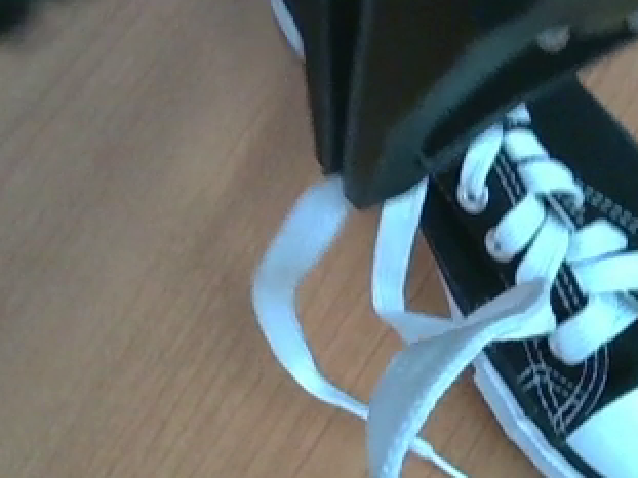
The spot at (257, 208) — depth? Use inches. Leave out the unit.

11.3

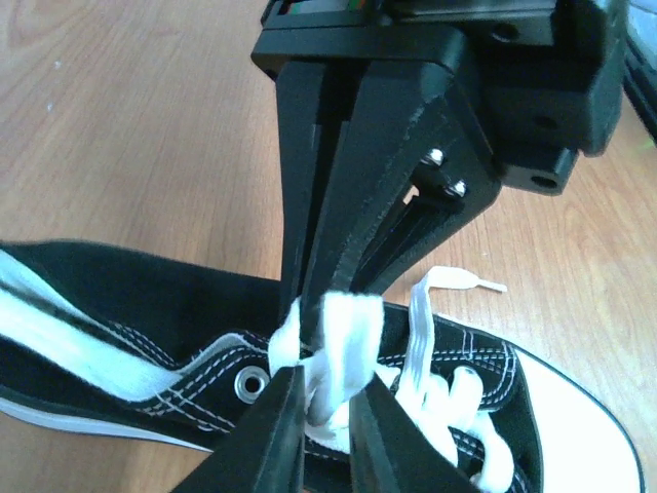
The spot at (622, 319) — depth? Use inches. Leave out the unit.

9.6

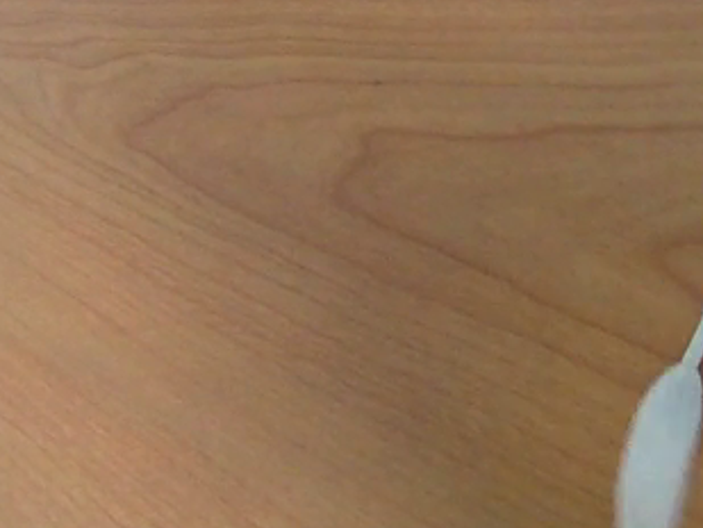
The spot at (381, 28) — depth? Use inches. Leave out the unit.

9.9

